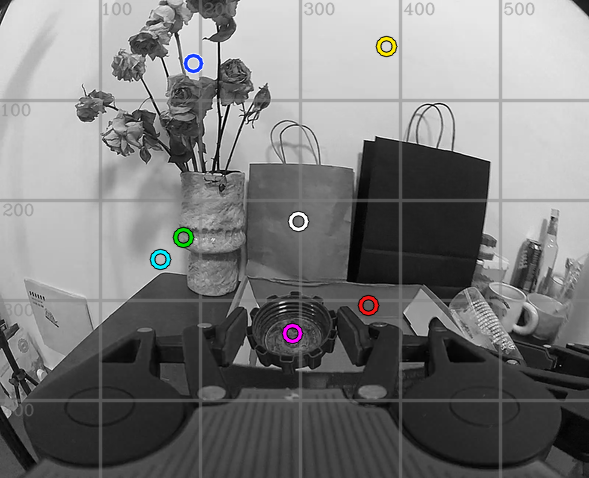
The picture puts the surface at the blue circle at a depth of twenty inches.
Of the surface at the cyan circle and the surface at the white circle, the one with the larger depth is the surface at the cyan circle.
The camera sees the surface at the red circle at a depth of nineteen inches.
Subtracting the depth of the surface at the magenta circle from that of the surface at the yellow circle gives twelve inches.
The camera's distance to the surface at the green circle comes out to nineteen inches.
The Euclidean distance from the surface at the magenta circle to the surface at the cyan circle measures twenty-four inches.
